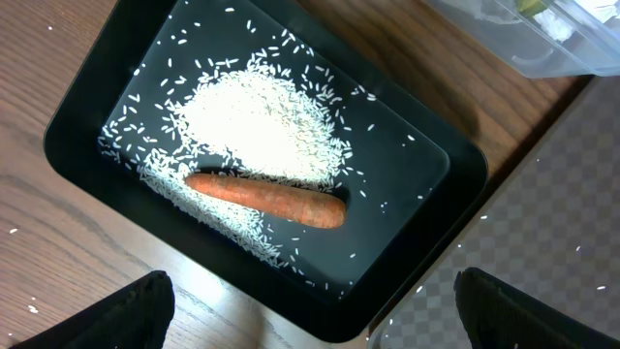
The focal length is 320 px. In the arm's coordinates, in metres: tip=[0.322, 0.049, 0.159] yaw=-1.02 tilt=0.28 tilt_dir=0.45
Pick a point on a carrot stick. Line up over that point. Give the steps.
Carrot stick: pixel (311, 207)
Spot straight below the gripper: (305, 180)
Offset right in the image ≈ 0.005 m
Offset up in the image ≈ -0.017 m
Image right, in the arm's axes = (cos(yaw), sin(yaw)) = (cos(-1.02), sin(-1.02)) = (0.523, -0.852)
Image up, in the arm's axes = (-sin(yaw), cos(yaw)) = (0.852, 0.523)
Move = offset right · image right + offset up · image up = 0.005 · (0.523, -0.852) + (-0.017) · (0.852, 0.523) = (-0.012, -0.013) m
New position = tip + move = (0.322, 0.049) + (-0.012, -0.013) = (0.310, 0.036) m
Length of the move = √((-0.012)² + (-0.013)²) = 0.018 m
Already lined up (within 0.02 m)? 0.018 < 0.02, so yes
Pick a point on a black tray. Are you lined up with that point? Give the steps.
Black tray: pixel (440, 164)
Spot straight below the gripper: (305, 180)
Offset right in the image ≈ 0.111 m
Offset up in the image ≈ 0.014 m
Image right, in the arm's axes = (cos(yaw), sin(yaw)) = (cos(-1.02), sin(-1.02)) = (0.523, -0.852)
Image up, in the arm's axes = (-sin(yaw), cos(yaw)) = (0.852, 0.523)
Move = offset right · image right + offset up · image up = 0.111 · (0.523, -0.852) + 0.014 · (0.852, 0.523) = (0.070, -0.087) m
New position = tip + move = (0.322, 0.049) + (0.070, -0.087) = (0.392, -0.038) m
Length of the move = √(0.070² + (-0.087)²) = 0.112 m
Lined up (within 0.02 m)? 0.112 ≥ 0.02, so no
